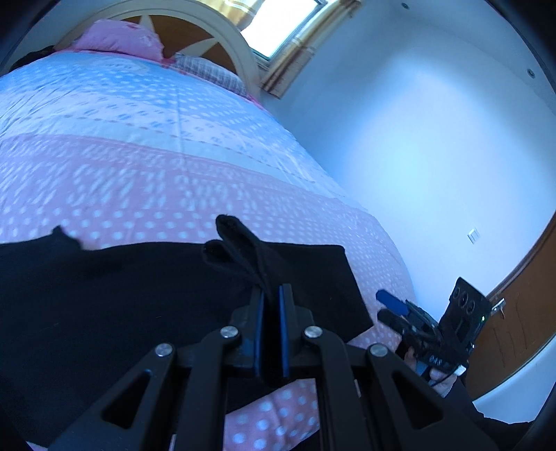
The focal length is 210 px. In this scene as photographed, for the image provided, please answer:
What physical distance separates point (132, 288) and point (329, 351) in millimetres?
153

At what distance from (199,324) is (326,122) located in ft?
6.910

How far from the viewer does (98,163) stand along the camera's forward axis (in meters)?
0.197

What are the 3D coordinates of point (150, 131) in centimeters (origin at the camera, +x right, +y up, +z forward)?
(-22.1, 19.3, 31.1)

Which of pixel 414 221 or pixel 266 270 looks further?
pixel 414 221

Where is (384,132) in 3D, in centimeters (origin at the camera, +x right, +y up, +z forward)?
(92.6, 85.4, 140.5)

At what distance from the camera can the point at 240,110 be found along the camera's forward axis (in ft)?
2.793

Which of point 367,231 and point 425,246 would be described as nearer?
point 367,231

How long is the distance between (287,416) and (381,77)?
7.485 feet

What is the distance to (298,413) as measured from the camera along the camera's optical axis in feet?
0.494

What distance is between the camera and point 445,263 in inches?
43.12

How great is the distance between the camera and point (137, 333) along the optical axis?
0.122 m

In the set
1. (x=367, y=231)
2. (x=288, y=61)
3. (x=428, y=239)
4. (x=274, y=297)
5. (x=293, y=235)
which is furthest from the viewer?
(x=288, y=61)

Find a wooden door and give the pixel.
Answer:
(514, 333)

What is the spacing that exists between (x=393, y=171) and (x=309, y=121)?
103.9cm

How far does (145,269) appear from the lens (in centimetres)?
16.0

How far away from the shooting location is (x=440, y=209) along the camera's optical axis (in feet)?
3.697

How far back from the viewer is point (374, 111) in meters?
1.456
